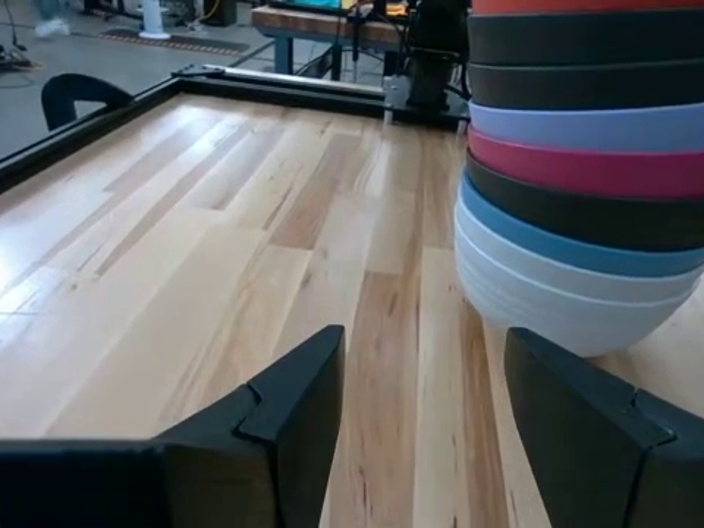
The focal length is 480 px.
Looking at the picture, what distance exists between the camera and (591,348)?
0.251 m

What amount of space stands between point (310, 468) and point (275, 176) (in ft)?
1.467

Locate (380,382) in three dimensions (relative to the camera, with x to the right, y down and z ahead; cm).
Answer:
(1.7, 6.9, 27.5)

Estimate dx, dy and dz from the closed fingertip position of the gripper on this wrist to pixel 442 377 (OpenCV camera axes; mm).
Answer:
(35, 48, 171)

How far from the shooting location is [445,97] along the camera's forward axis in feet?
2.277

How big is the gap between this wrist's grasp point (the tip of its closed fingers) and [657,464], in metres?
0.057

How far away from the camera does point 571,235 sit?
216 mm

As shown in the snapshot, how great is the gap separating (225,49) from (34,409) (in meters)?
4.984

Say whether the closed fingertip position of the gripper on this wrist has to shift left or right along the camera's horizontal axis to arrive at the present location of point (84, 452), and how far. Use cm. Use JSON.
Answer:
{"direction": "left", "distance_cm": 3.9}

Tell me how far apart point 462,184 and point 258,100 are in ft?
1.719

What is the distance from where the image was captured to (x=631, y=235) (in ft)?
0.675

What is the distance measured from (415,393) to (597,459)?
20.7 centimetres

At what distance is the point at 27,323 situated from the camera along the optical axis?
0.979ft

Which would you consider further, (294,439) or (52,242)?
(52,242)

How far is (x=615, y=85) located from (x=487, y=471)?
0.186m

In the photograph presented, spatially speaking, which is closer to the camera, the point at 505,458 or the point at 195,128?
the point at 505,458

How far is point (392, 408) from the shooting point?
25.9 cm

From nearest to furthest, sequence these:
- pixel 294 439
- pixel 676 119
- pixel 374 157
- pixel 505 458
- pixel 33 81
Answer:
pixel 294 439 < pixel 676 119 < pixel 505 458 < pixel 374 157 < pixel 33 81

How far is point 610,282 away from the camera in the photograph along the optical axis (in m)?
0.213

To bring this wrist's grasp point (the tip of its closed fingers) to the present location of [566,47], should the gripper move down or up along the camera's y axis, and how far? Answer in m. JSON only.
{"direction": "up", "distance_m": 0.109}

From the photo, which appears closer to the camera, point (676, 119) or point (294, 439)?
point (294, 439)

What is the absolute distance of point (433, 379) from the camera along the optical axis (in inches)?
10.95

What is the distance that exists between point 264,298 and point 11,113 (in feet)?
11.167

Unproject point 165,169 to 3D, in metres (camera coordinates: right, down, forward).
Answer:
(-0.187, -0.095, 0.494)

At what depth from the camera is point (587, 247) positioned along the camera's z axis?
21.3 centimetres

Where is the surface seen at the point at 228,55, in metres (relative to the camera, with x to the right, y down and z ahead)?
(-1.115, -1.898, 4.414)

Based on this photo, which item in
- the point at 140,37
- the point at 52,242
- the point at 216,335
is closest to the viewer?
the point at 216,335
